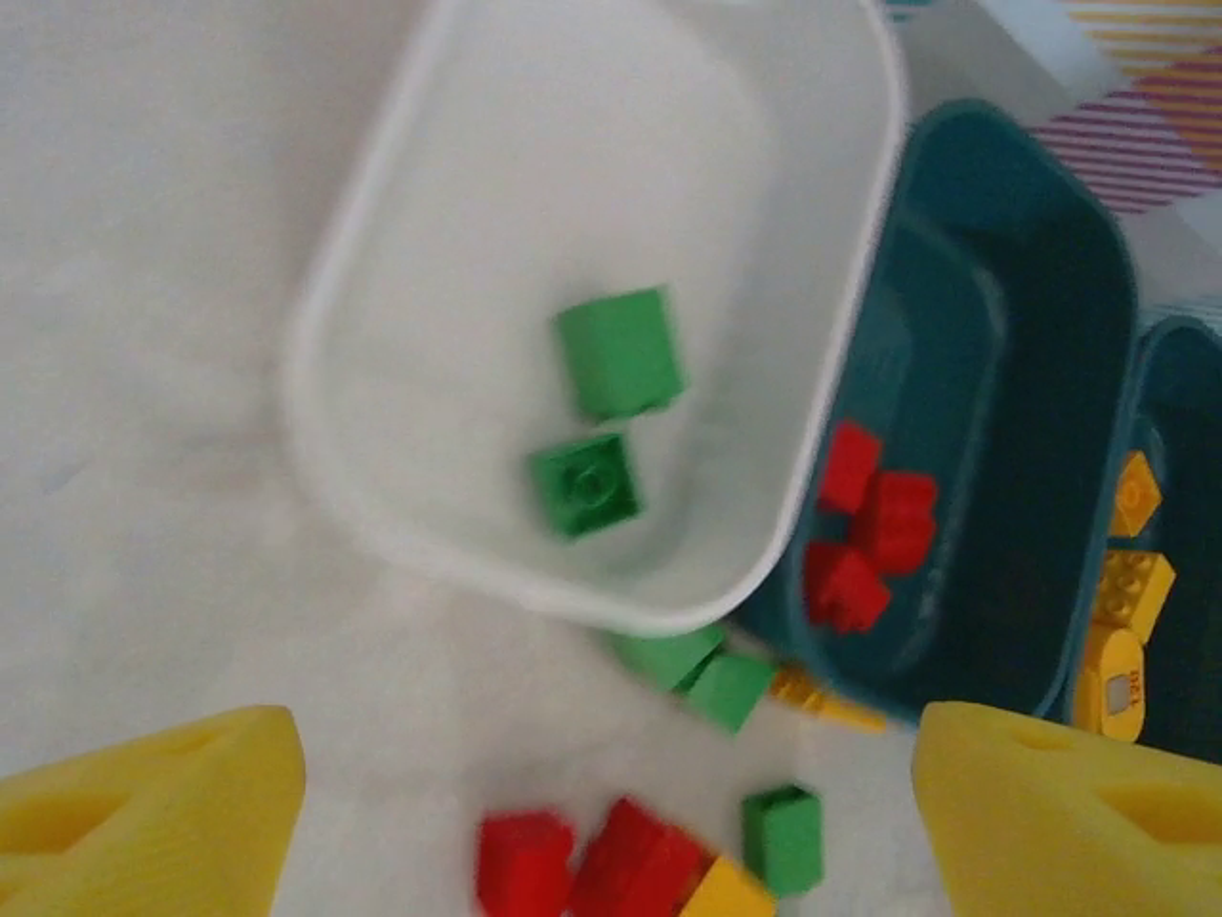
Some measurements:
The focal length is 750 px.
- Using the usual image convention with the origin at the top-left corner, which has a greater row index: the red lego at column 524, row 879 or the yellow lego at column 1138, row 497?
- The red lego
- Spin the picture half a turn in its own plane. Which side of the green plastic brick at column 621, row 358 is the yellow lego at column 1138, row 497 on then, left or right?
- Left
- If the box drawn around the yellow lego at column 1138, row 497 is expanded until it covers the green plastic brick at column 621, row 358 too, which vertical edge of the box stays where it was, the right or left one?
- Right
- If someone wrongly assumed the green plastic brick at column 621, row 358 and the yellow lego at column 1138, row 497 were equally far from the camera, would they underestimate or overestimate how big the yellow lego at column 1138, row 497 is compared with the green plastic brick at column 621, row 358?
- Underestimate
